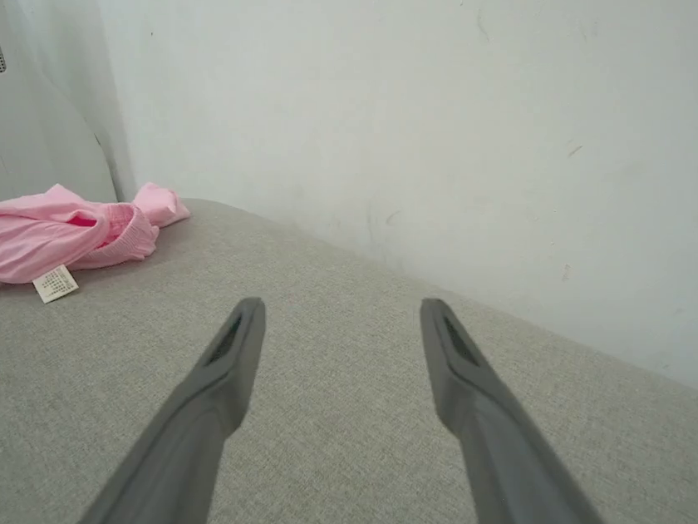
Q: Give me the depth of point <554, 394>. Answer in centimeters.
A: 24 cm
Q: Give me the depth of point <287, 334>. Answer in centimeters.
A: 28 cm
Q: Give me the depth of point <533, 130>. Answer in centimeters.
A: 42 cm
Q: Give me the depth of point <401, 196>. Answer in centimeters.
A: 55 cm
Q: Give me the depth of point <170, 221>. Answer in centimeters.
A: 47 cm
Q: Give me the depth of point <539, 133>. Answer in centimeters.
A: 42 cm
